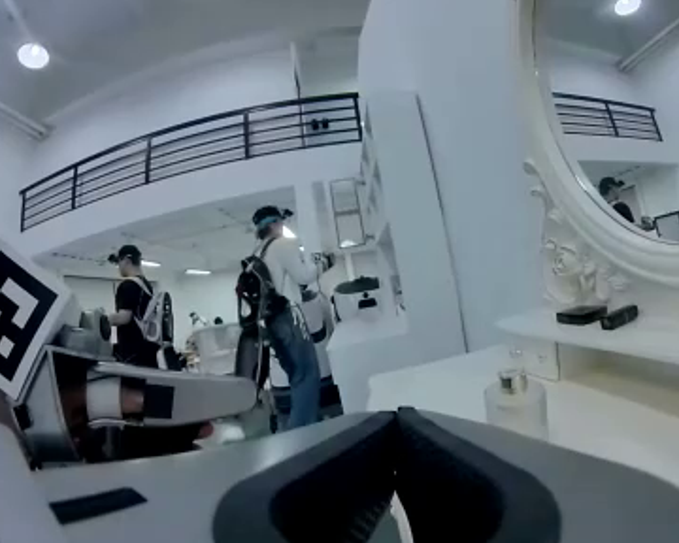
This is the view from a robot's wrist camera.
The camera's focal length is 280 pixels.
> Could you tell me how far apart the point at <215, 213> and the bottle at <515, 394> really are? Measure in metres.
About 4.218 m
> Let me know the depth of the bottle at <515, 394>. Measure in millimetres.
About 240 mm
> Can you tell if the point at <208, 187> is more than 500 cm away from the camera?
No
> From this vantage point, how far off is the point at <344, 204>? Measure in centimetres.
About 342.5 cm
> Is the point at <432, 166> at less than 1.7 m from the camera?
Yes
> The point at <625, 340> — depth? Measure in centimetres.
About 23.2 cm
